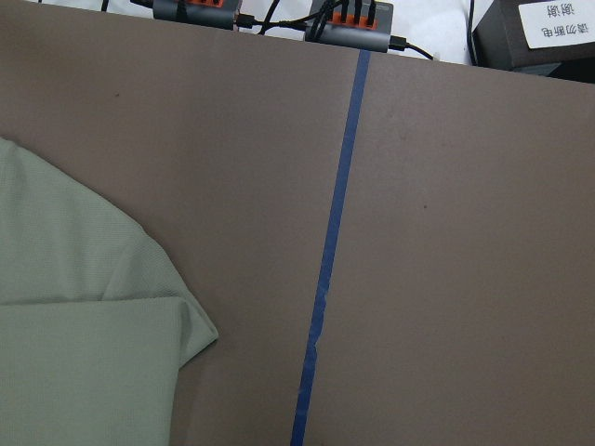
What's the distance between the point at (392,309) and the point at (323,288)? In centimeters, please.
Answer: It comes to 6.1 centimeters.
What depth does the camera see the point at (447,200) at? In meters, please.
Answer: 0.375 meters.
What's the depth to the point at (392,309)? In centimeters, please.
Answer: About 36.3 centimeters from the camera.
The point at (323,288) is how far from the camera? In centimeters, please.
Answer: That's 36.6 centimeters.
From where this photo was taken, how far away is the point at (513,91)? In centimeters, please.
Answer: I'd estimate 38.8 centimeters.
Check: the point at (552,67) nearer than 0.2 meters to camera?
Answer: no
